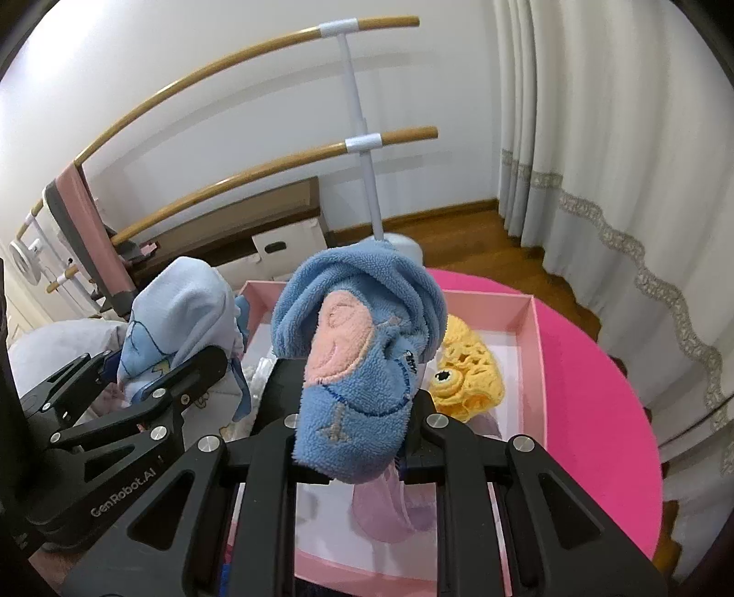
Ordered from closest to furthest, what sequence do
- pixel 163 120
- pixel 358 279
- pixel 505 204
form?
pixel 358 279 → pixel 163 120 → pixel 505 204

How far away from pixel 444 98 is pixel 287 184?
927mm

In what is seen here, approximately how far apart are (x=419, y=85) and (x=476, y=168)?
0.601m

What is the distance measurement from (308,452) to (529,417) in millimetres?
188

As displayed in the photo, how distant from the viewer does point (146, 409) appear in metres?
0.085

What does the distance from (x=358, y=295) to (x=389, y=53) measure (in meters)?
1.420

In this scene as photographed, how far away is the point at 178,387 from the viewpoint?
0.108m

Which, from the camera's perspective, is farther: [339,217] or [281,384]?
[339,217]

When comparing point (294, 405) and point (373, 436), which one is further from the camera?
point (294, 405)

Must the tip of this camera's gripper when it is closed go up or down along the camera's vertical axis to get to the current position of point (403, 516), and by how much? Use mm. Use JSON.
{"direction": "down", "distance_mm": 86}

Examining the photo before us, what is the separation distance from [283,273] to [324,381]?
4.349 ft

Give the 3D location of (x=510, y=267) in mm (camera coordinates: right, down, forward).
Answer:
(744, -149, 1282)

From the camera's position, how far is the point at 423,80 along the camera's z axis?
105.8 centimetres

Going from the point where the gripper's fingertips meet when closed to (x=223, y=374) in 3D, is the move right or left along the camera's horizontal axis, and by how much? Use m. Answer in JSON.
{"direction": "left", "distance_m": 0.076}

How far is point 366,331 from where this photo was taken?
73 mm

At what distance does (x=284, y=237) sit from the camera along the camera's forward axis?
1.192 meters

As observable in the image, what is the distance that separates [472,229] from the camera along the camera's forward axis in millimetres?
1525

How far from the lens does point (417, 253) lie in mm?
1393

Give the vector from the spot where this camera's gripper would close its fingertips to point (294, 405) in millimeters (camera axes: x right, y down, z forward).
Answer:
(-54, 48, 76)

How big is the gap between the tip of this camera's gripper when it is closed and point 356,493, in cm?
7.8

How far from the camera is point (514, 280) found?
1.222 m

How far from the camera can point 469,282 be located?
11.73 inches

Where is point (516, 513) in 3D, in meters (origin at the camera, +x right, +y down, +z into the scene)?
(0.038, 0.053, 0.046)

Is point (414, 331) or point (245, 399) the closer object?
point (414, 331)

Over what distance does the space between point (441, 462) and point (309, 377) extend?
4.3 cm

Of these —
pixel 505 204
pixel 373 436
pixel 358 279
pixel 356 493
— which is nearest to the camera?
pixel 373 436

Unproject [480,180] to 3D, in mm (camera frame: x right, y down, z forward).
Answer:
(709, -700, 1507)
